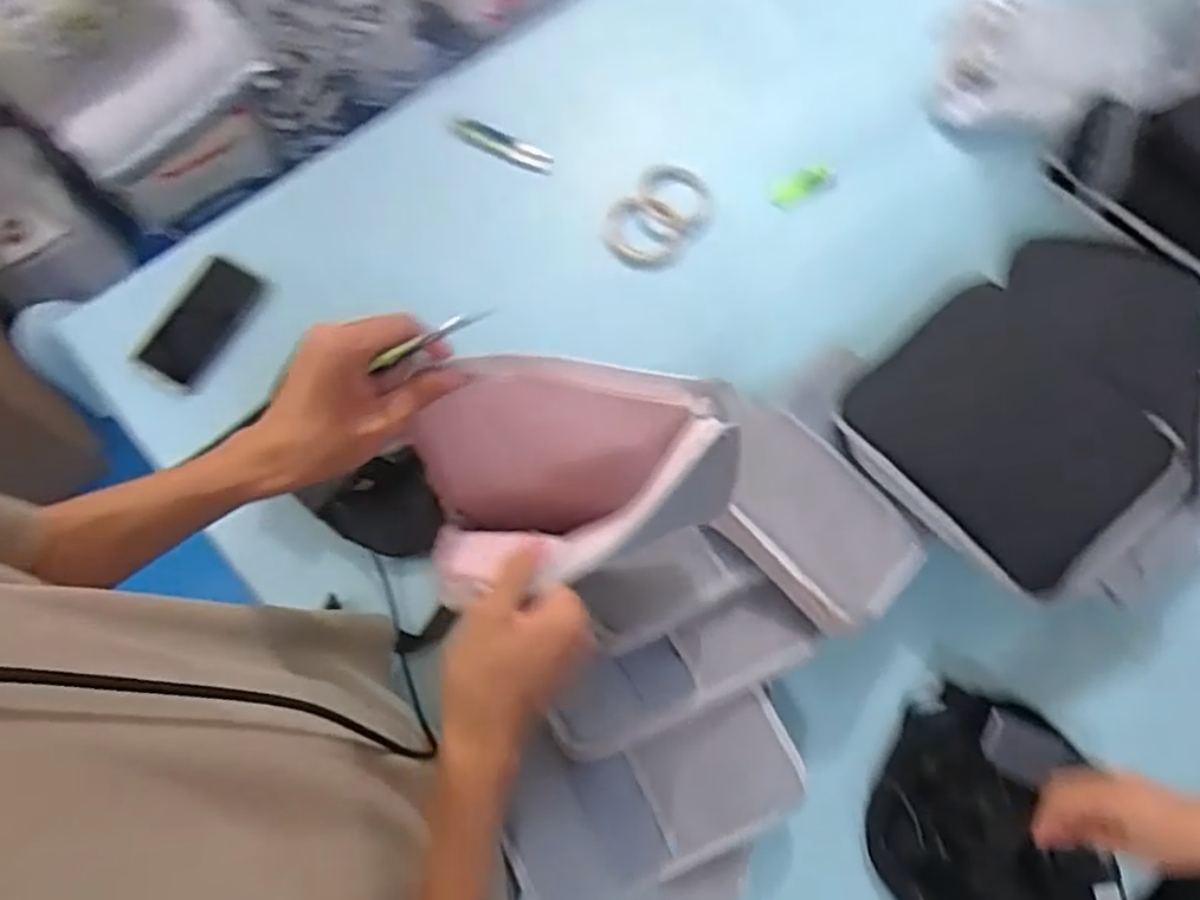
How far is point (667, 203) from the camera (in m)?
0.949
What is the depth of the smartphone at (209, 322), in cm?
90.1
